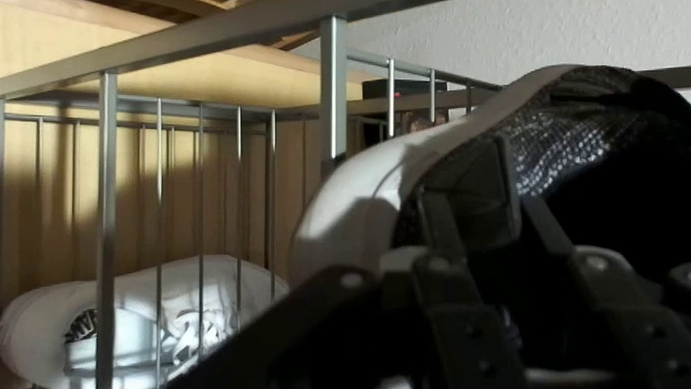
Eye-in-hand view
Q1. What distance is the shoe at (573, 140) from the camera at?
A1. approximately 17.5 centimeters

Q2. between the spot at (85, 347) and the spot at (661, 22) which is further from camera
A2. the spot at (661, 22)

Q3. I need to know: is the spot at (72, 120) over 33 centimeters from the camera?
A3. yes

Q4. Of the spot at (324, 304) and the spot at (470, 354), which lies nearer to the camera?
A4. the spot at (470, 354)

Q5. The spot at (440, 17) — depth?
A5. approximately 101.1 centimeters

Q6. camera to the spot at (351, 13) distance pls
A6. approximately 24.3 centimeters

